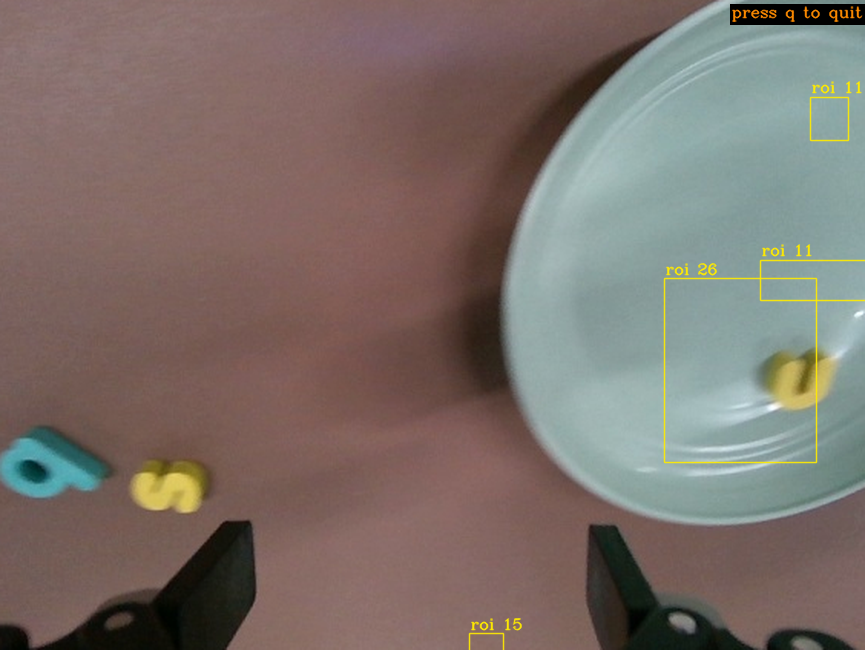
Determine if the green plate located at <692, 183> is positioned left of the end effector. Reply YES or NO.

NO.

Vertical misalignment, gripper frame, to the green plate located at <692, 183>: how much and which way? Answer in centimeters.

up 10.3

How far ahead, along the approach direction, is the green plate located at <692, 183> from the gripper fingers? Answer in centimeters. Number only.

5.4

